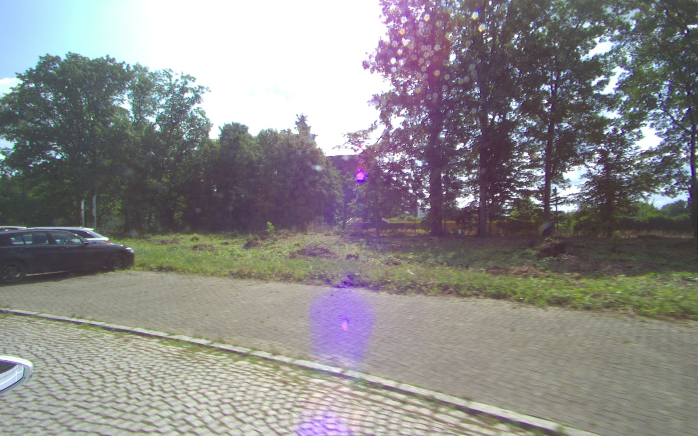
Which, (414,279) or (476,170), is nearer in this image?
(414,279)

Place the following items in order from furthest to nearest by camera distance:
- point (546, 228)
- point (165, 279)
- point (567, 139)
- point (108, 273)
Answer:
point (546, 228) → point (567, 139) → point (108, 273) → point (165, 279)

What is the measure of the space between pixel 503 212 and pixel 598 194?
8019 mm

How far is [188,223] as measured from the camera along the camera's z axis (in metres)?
60.6

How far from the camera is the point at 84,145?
47.7 metres

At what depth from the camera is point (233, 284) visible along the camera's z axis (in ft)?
30.8

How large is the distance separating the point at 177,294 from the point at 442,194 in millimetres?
32612

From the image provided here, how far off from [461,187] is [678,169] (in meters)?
19.4

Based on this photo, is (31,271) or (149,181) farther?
(149,181)

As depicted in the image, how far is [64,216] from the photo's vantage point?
55955 mm

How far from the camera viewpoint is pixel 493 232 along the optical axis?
40008mm

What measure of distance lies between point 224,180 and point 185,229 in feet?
39.1

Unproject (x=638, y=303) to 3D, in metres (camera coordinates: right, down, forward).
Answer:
(5.12, 1.34, 6.32)

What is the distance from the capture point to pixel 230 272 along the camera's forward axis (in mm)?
11278

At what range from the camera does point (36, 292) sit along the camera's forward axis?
8.47 meters

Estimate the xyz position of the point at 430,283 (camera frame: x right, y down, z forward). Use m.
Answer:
(1.93, 1.35, 8.46)

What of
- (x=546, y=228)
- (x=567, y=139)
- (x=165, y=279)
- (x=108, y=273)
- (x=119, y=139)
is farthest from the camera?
(x=119, y=139)

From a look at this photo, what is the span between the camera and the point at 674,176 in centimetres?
3463

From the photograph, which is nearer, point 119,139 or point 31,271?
point 31,271

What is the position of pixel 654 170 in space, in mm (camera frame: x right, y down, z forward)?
(28282, -4781, 33027)

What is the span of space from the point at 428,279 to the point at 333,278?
8.44 feet

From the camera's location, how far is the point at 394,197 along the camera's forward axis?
42.1m

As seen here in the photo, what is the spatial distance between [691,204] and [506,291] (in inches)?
1457
